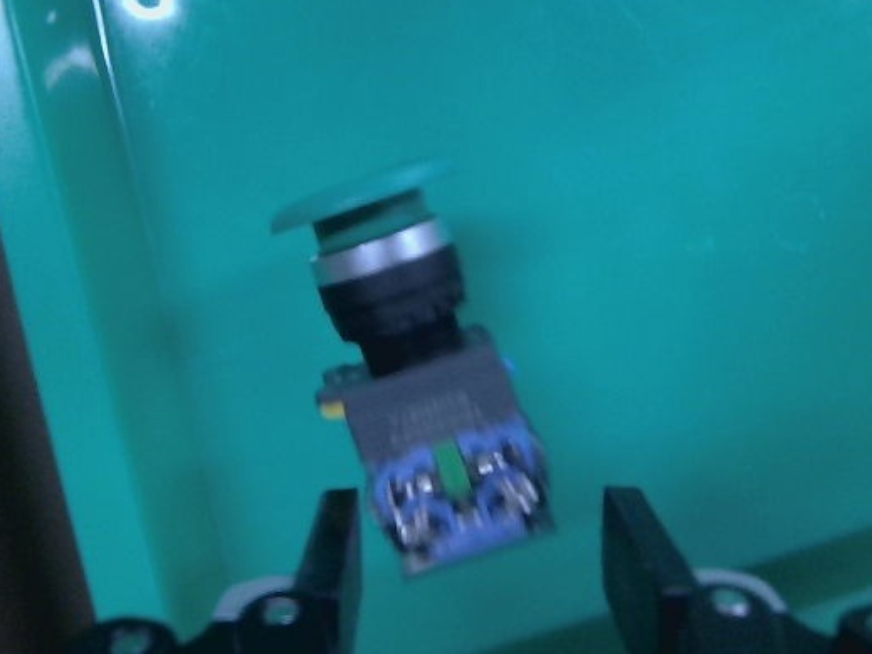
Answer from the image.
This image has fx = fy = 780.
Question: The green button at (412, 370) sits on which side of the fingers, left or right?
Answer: Left

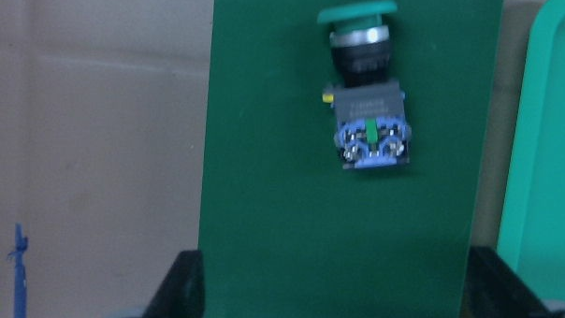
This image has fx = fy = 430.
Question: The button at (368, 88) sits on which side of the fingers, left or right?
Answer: Right

